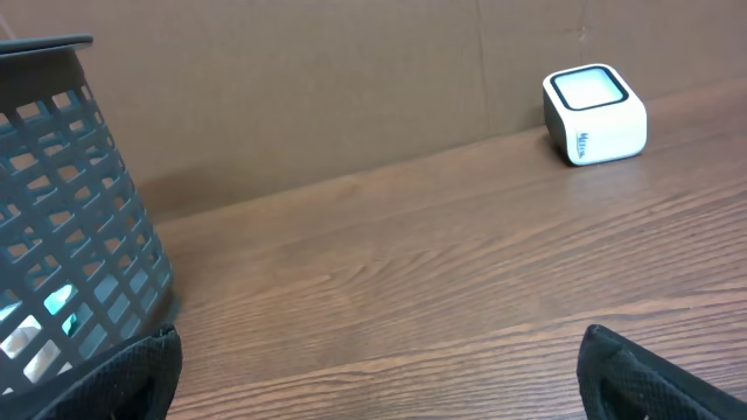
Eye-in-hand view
For the fingertips to be even with the grey slatted basket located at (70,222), the arm must advance 7 in.
